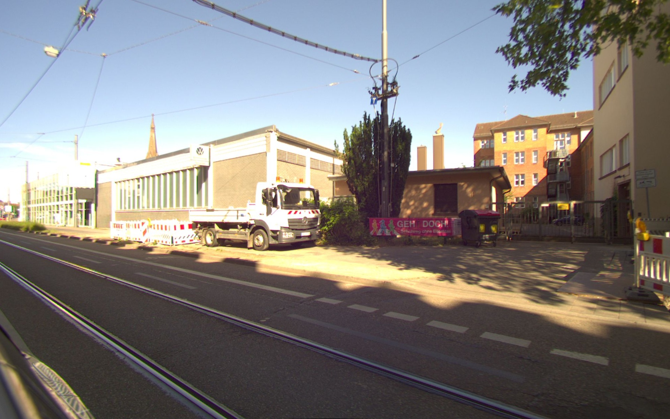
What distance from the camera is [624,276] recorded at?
319 inches

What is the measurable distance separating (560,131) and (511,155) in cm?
1102

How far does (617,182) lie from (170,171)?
1070 inches

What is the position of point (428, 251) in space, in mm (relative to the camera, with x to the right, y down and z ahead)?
(3623, 1558, 12782)

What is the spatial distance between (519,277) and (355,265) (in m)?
4.14

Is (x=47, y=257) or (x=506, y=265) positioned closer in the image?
(x=506, y=265)

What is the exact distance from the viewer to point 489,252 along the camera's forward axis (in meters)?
12.7

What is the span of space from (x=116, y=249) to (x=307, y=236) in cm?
1005

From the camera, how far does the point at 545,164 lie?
2568 inches

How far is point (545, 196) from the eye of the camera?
65.1 meters

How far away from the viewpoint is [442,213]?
17577 mm

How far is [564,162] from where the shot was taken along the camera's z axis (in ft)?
225

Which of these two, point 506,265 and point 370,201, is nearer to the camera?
point 506,265

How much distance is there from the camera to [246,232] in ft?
45.6

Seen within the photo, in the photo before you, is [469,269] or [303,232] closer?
[469,269]

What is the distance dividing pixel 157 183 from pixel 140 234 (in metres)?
10.7

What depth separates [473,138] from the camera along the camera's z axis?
76.9m

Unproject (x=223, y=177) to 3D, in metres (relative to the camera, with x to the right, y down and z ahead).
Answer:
(-6.44, -1.84, 21.15)

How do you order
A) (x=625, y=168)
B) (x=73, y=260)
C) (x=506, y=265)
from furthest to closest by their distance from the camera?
(x=625, y=168) → (x=73, y=260) → (x=506, y=265)

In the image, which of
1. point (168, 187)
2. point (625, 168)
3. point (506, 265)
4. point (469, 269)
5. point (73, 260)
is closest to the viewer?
point (469, 269)

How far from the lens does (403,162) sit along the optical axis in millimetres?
15109

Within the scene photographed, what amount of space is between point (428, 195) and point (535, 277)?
10095 mm

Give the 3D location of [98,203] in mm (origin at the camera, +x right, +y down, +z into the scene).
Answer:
(-24318, -522, 36582)
